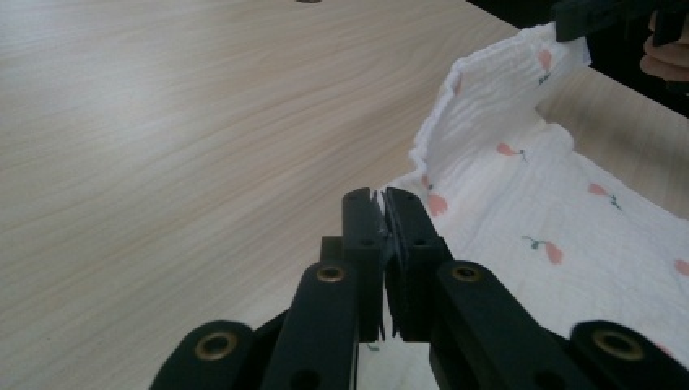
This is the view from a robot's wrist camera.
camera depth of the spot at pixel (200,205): 0.187 m
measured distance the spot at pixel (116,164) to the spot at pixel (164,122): 0.043 m
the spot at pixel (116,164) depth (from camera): 0.191 m
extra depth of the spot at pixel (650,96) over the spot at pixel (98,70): 0.216 m
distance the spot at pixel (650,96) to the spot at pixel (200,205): 0.557 m
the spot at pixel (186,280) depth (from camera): 0.160 m
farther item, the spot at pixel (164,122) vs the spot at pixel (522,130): The spot at pixel (522,130)
